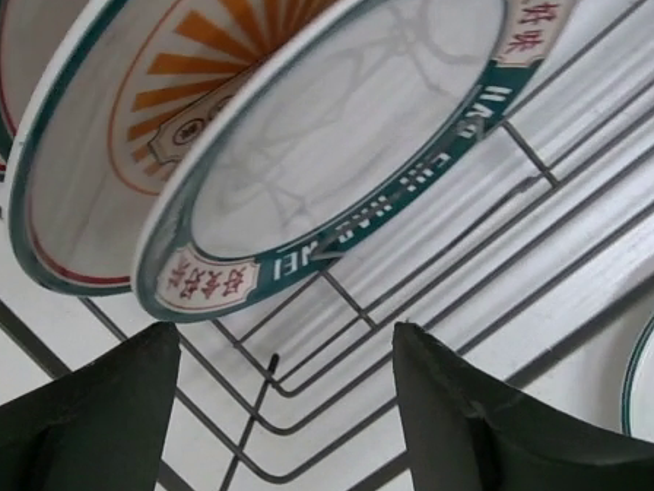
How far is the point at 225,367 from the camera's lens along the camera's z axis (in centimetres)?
32.6

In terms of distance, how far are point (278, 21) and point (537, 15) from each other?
0.096 metres

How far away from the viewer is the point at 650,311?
301 mm

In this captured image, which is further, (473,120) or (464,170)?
(464,170)

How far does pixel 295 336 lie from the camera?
0.319m

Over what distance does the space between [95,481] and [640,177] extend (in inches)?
11.24

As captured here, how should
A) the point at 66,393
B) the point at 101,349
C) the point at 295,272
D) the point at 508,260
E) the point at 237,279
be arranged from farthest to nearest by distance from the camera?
the point at 101,349 → the point at 508,260 → the point at 295,272 → the point at 237,279 → the point at 66,393

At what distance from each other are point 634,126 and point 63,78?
26.5cm

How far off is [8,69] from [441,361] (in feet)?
0.431

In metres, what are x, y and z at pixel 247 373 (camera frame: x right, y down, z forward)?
(-0.046, 0.074, 0.325)

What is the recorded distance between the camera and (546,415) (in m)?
0.084

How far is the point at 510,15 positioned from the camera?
0.198 metres

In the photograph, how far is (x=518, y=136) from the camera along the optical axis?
266mm

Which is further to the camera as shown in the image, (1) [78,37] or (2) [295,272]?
(2) [295,272]

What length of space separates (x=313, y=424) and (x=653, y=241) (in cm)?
20.6

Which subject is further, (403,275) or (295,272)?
(403,275)

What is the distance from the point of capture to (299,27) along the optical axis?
0.177 m

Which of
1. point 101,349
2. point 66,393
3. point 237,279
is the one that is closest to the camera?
point 66,393

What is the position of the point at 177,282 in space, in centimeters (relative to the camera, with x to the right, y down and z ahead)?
(-5.1, 1.3, 19.4)

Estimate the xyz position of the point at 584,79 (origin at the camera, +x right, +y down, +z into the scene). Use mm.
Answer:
(123, -79, 280)

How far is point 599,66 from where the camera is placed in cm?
27.8

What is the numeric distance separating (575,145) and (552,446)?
248 mm

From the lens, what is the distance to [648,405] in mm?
310
